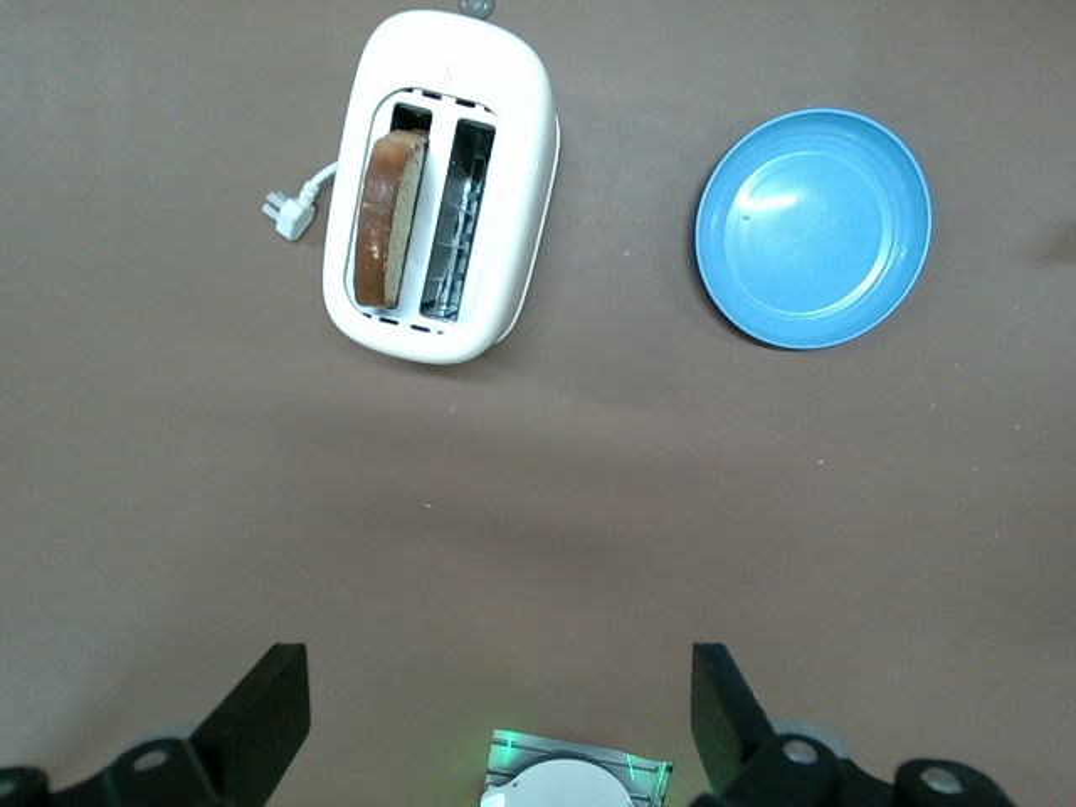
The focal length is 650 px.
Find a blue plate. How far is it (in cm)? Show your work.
Pixel: (812, 227)
Endpoints: (813, 110), (813, 347)
Size in the image = 347 - 110 = 237 px
Physical size ~ 19.7 cm
Distance from the camera = focal length * physical size / size in the image = 650 * 19.7 / 237 = 54.0 cm
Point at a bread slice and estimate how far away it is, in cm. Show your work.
Pixel: (394, 172)
Endpoints: (369, 304), (401, 132)
Size in the image = sqrt((401 - 369)**2 + (304 - 132)**2) = 175 px
Physical size ~ 10.2 cm
Distance from the camera = focal length * physical size / size in the image = 650 * 10.2 / 175 = 37.9 cm
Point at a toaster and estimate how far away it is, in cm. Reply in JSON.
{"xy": [443, 74], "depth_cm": 40.3}
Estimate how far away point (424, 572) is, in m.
0.65
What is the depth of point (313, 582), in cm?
66.0
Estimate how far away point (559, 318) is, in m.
0.59
